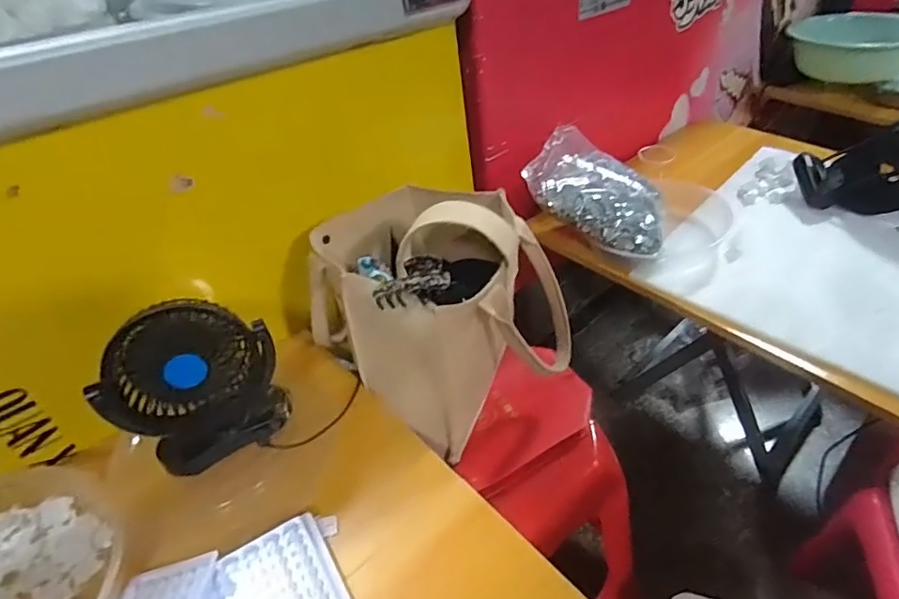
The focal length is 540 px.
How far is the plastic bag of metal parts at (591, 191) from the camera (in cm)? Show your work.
Edge pixels: (537, 154), (661, 248)
Real span ≈ 23.1 cm
Apparent span = √((661 - 537)² + (248 - 154)²) = 156 px
Distance = focal length · real span / apparent span = 540 · 23.1 / 156 = 80.0 cm
